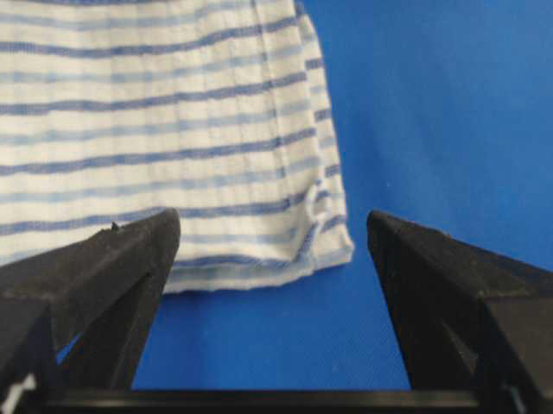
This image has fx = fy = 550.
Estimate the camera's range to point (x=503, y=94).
The camera is 27.2 cm from point (x=503, y=94).

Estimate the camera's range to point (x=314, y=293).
The camera is 23.9 cm from point (x=314, y=293).

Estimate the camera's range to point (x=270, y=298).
The camera is 23.7 cm from point (x=270, y=298).

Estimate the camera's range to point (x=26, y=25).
The camera is 24.7 cm from point (x=26, y=25).

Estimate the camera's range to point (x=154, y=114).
The camera is 25.0 cm from point (x=154, y=114).

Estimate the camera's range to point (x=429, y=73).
The camera is 27.3 cm from point (x=429, y=73).

